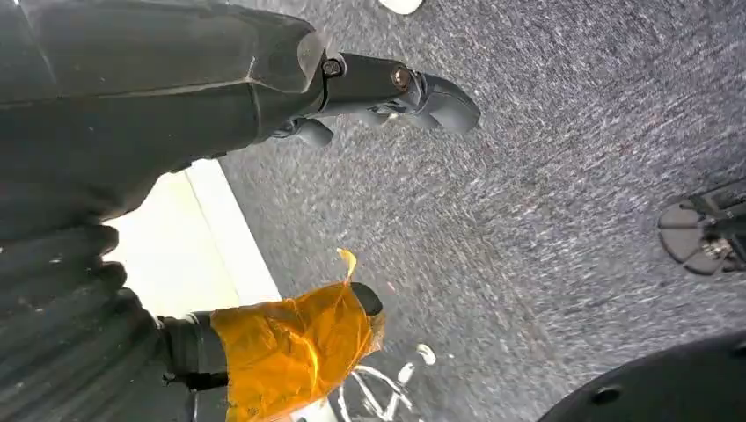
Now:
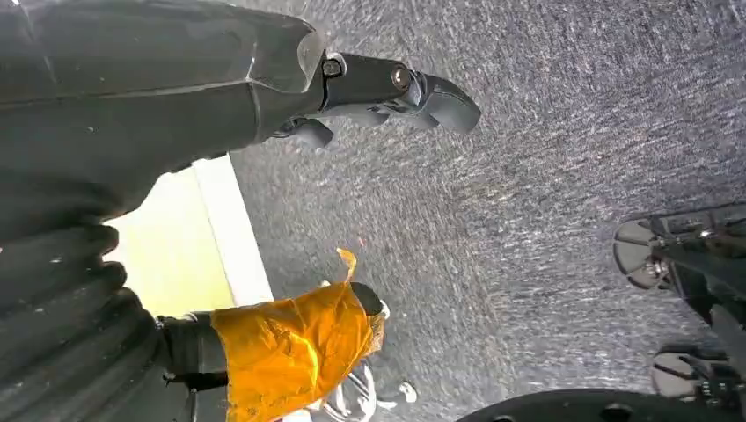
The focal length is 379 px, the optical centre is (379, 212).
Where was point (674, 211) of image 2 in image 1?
[715, 186]
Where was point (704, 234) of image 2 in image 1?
out of view
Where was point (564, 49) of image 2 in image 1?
[555, 54]
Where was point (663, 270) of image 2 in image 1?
[724, 248]
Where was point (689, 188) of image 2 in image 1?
[724, 159]
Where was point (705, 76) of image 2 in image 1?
[706, 45]
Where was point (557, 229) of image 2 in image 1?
[593, 231]
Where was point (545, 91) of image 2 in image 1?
[547, 97]
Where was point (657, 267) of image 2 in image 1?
[715, 247]
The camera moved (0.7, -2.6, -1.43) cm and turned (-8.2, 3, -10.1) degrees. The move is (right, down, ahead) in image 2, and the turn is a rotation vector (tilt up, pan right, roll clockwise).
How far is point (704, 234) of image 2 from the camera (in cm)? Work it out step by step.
Same point in image 1: out of view, so can't triangulate
Estimated depth ≈ 41.3 cm
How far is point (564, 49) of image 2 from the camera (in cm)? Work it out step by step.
Same point in image 1: (555, 54)
Lens distortion: small
With the camera's turn undone = (555, 54) rotated by (8.2, -3, 10.1) degrees = (573, 25)
Shift in y = 25 − 49 = -24 px
Pixels from centre = 25 − 212 = -187 px
Depth = (focal length × move down − pixels from centre × move ahead) ÷ shift = (379 × (-2.6) − (-187) × (-1.43)) ÷ (-24) = (-985.4 − 267.41) ÷ (-24) = -1252.81 ÷ (-24) = 52.2 cm
